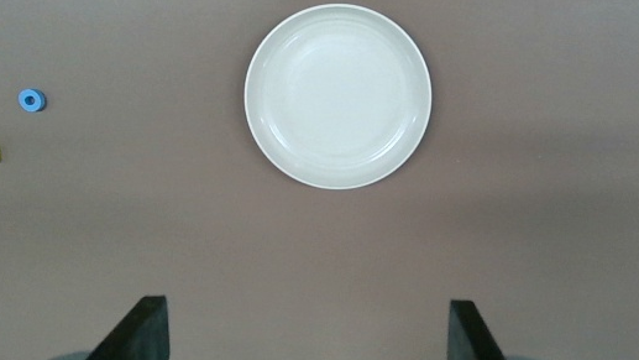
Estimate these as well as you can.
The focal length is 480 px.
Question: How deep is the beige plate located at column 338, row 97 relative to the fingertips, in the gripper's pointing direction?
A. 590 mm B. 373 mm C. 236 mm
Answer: B.

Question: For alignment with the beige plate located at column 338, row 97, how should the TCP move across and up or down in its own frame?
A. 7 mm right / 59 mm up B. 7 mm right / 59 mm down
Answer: A.

